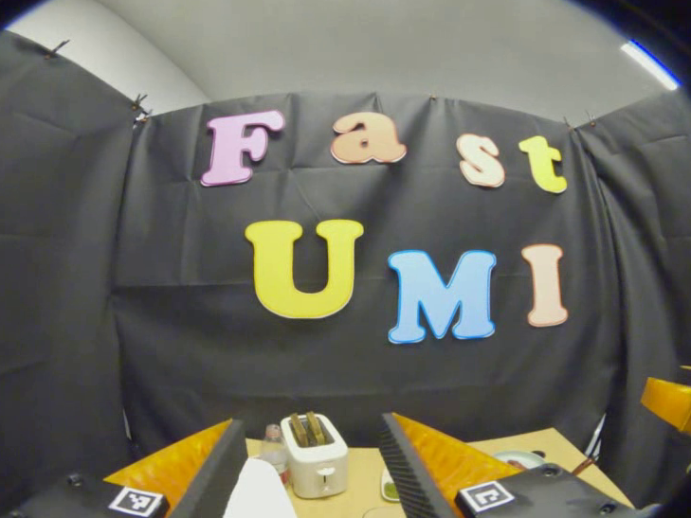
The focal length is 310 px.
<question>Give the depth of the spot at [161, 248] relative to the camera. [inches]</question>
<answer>Approximately 36.2 in</answer>
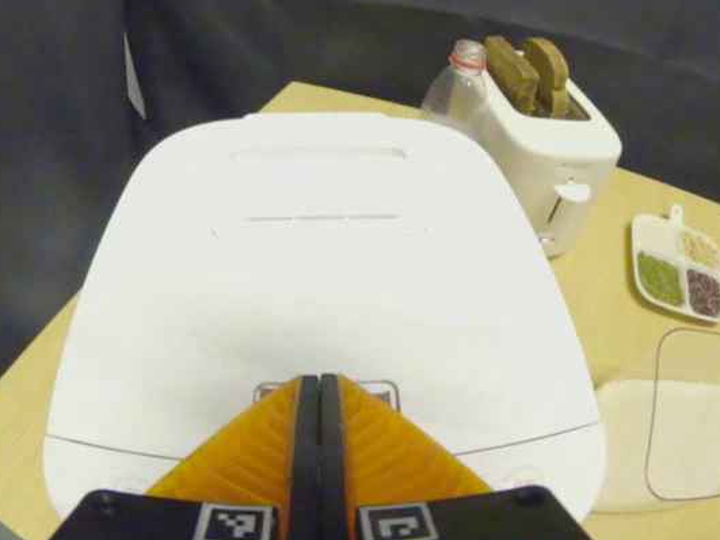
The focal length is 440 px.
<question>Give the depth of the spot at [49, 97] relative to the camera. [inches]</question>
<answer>Approximately 21.8 in</answer>
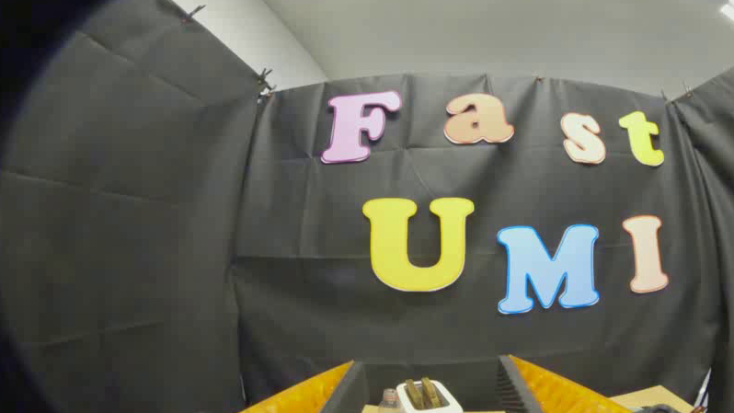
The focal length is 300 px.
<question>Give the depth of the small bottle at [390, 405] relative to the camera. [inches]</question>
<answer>Approximately 22.3 in</answer>
